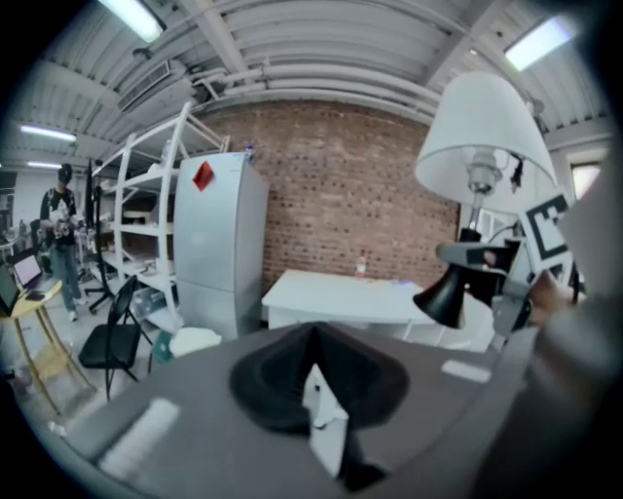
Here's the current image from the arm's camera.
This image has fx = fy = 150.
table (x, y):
(341, 293)
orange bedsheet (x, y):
not in frame
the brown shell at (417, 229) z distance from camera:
no brown shell in view
